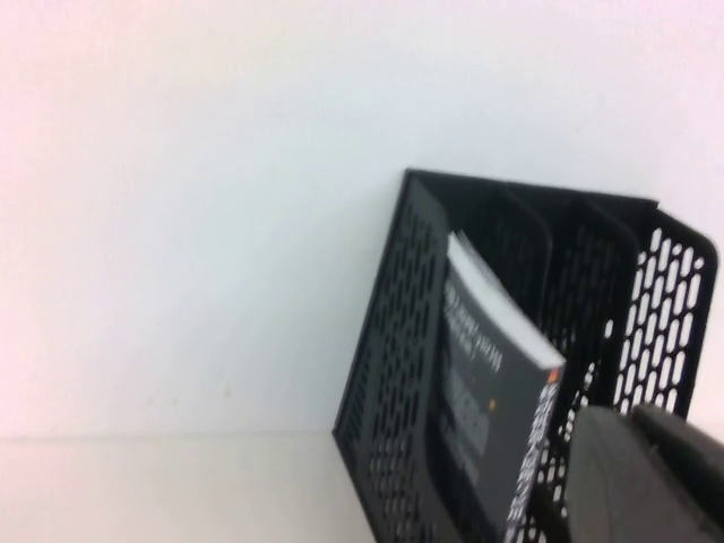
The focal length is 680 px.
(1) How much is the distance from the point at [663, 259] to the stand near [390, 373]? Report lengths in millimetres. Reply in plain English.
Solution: Somewhere around 285 mm.
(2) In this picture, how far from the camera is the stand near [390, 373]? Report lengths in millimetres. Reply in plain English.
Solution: I'd estimate 542 mm.
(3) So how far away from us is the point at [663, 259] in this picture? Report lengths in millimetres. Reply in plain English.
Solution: 631 mm or so.
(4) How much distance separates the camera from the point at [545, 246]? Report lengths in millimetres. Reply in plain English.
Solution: Depth: 493 mm.
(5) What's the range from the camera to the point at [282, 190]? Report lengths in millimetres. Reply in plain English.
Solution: Depth: 516 mm.
